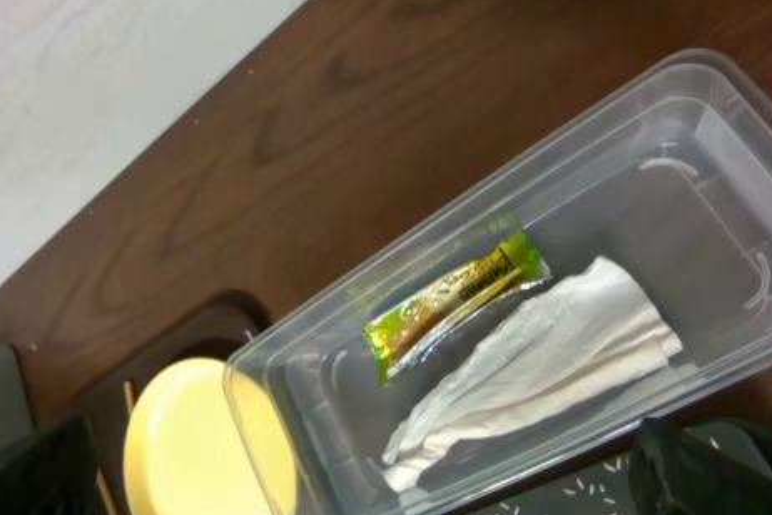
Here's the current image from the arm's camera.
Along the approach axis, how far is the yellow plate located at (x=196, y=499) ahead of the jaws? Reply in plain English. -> Roughly 27.2 centimetres ahead of the tips.
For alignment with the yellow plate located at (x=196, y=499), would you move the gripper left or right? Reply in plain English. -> Easy: left.
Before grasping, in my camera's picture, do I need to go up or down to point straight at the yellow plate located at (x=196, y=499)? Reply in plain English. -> Move the hand down.
